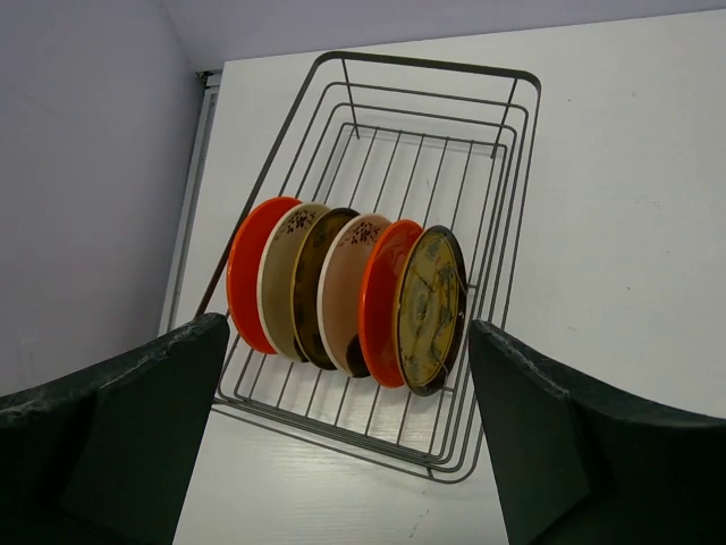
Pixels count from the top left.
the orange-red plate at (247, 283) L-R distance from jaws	9.1 centimetres left.
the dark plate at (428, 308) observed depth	40.4 centimetres.
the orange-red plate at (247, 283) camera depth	37.2 centimetres.
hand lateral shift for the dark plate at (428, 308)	6.4 centimetres right.
